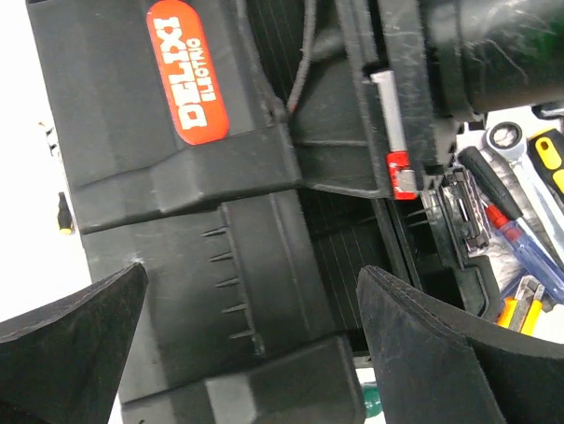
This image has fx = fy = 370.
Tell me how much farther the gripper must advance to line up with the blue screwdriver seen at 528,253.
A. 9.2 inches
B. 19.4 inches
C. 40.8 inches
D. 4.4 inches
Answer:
D
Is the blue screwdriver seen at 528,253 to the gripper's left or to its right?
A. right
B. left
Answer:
A
